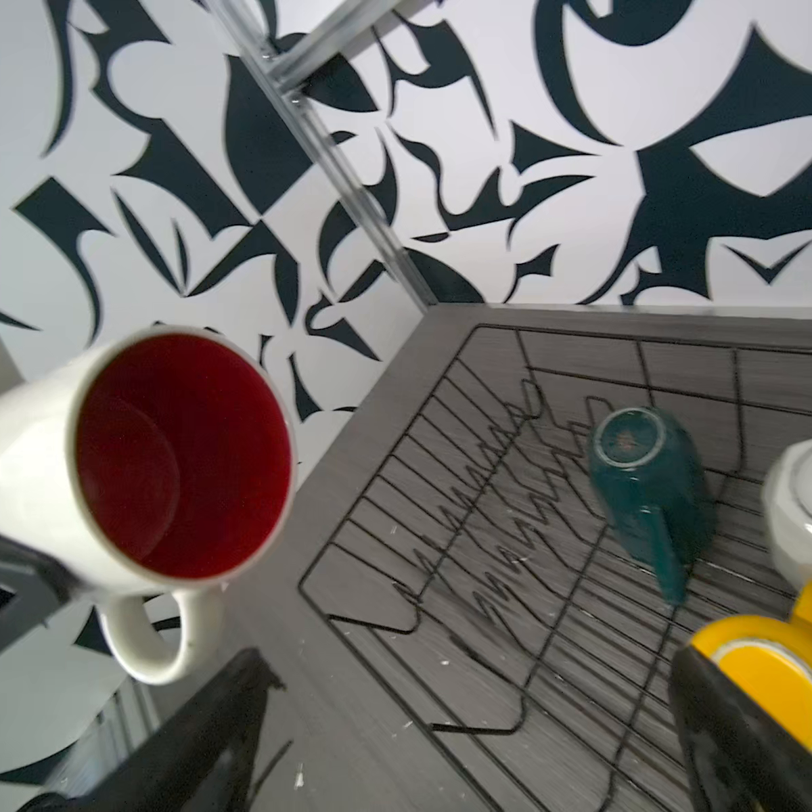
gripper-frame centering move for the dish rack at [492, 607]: 1.0 inches right, then 10.8 inches down
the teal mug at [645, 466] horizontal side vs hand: right
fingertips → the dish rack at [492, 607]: 14.7 inches
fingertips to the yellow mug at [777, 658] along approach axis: 3.2 inches
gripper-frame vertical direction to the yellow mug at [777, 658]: down
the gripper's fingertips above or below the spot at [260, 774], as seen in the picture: above
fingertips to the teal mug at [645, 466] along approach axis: 7.4 inches
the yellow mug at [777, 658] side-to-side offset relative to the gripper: 5.9 inches right
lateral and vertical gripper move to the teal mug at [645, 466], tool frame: 4.6 inches right, then 3.1 inches down
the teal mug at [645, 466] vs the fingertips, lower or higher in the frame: higher
